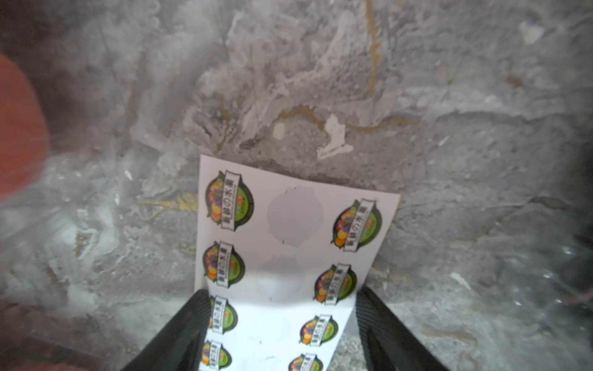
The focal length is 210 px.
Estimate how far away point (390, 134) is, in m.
0.070
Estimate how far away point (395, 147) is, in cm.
7.1
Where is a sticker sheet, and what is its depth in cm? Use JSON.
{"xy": [291, 236], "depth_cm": 8.5}
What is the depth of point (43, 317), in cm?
10.8
